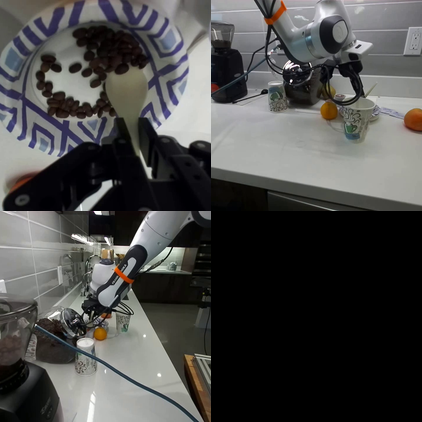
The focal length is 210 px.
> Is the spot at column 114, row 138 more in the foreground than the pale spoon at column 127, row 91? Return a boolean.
true
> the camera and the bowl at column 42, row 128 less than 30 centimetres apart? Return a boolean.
true
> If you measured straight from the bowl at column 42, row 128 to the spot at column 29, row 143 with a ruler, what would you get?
1.8 centimetres
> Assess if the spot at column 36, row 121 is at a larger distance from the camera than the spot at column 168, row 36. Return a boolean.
true
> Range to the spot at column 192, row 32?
19.4 centimetres
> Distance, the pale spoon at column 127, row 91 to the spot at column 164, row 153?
8.0 centimetres
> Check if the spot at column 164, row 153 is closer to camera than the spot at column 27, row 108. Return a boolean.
true
